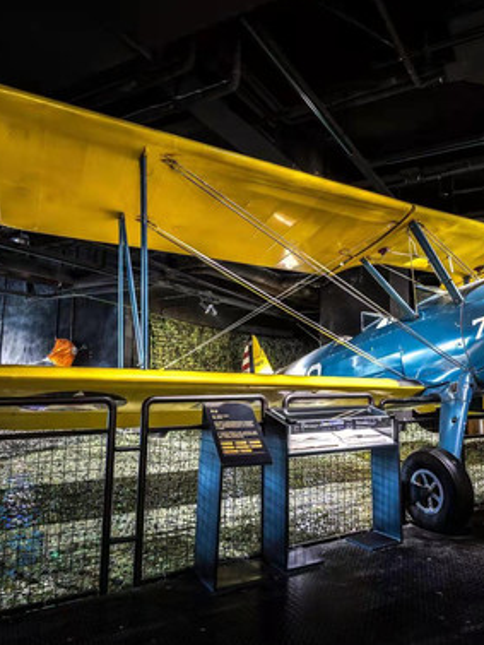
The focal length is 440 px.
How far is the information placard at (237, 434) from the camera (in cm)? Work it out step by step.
Opposite edges: (205, 406), (271, 462)
Physical span: about 39.9 cm
Apparent span = sqrt((271 - 205)^2 + (462 - 406)^2) = 87 px
Distance = focal length * physical span / apparent span = 440 * 39.9 / 87 = 201.8 cm
